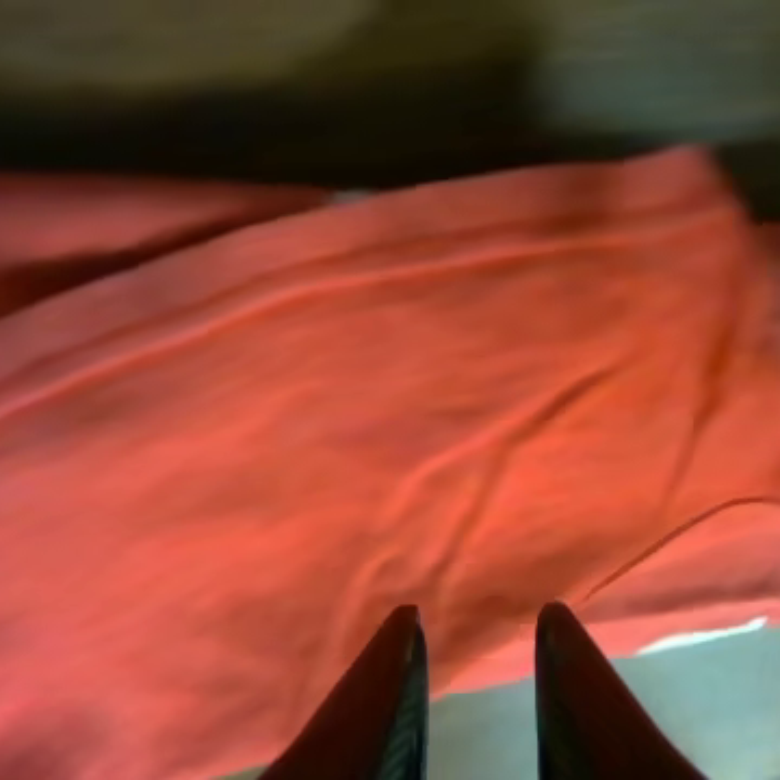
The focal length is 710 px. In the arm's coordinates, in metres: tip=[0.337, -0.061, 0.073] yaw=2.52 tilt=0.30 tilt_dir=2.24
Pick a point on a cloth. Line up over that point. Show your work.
Cloth: pixel (482, 397)
Where the gripper would land: (399, 408)
Error right in the image ≈ 0.018 m
Error up in the image ≈ -0.001 m
Image right, in the arm's axes = (cos(yaw), sin(yaw)) = (cos(2.52), sin(2.52)) = (-0.813, 0.582)
Image up, in the arm's axes = (-sin(yaw), cos(yaw)) = (-0.582, -0.813)
Move = error right × image right + error up × image up = 0.018 × (-0.813, 0.582) + (-0.001) × (-0.582, -0.813) = (-0.014, 0.011) m
Goal = tip + move = (0.337, -0.061) + (-0.014, 0.011) = (0.323, -0.050) m
Distance to move = √((-0.014)² + 0.011²) = 0.018 m
Lined up to begin with (within 0.02 m)? 0.018 < 0.02, so yes
